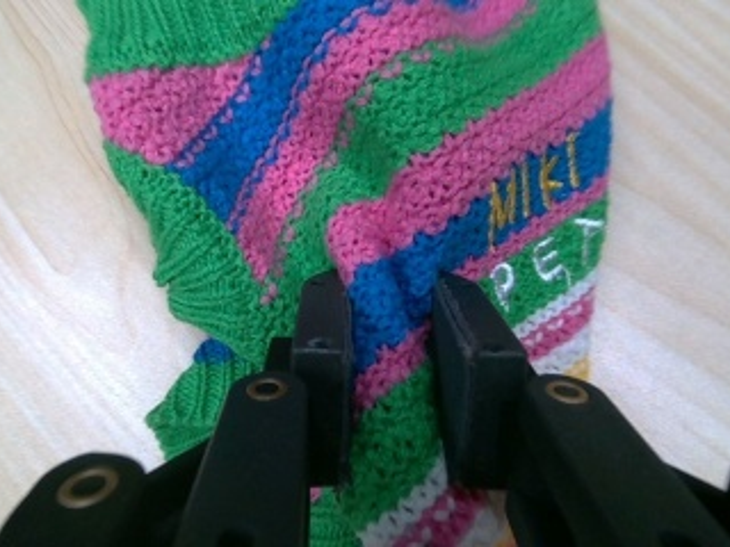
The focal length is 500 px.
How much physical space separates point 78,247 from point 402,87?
0.347ft

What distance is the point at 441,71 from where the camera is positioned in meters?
0.103

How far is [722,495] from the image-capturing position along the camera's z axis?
0.195ft

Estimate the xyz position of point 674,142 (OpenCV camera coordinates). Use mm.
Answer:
(87, -37, 144)

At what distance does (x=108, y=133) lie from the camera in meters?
0.127

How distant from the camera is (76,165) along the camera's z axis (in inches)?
5.78

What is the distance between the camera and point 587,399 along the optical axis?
7.0cm

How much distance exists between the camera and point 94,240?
142 mm

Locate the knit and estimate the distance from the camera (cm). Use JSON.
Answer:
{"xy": [391, 301], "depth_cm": 9.4}

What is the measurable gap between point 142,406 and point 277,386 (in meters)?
0.081

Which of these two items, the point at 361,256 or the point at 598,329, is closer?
the point at 361,256

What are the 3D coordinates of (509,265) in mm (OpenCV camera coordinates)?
(32, -2, 110)

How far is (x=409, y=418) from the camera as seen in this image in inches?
3.51

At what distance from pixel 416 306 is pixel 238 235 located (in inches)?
1.93

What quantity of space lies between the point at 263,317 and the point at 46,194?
89 millimetres

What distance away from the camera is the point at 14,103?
152 mm

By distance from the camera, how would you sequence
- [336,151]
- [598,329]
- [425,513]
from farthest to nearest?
1. [598,329]
2. [336,151]
3. [425,513]

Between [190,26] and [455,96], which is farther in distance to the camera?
[190,26]
